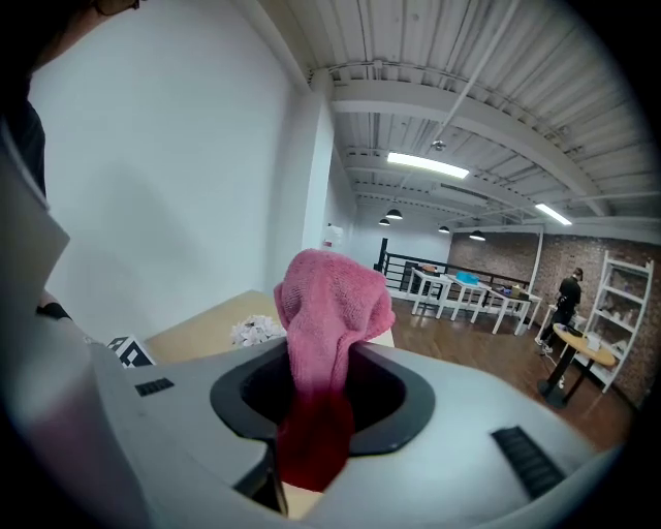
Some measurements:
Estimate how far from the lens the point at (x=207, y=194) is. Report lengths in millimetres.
637 millimetres
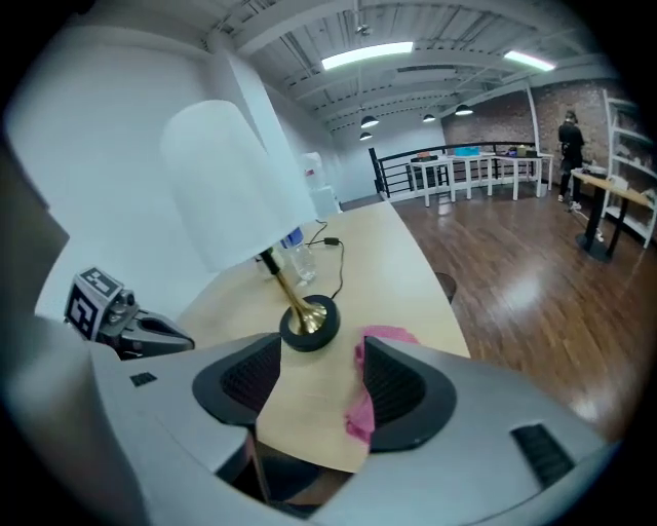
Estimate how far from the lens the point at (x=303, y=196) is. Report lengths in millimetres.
1586 millimetres
